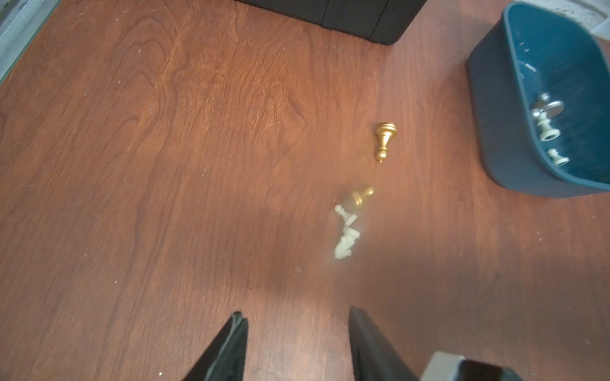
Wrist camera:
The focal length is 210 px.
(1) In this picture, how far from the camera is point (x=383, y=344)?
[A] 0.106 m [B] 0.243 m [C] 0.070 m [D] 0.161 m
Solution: C
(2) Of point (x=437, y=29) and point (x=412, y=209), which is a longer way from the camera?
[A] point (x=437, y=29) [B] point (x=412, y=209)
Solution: A
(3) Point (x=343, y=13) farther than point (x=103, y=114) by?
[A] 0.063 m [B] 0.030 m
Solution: A
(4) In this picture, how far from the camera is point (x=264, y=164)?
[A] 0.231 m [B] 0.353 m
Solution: A
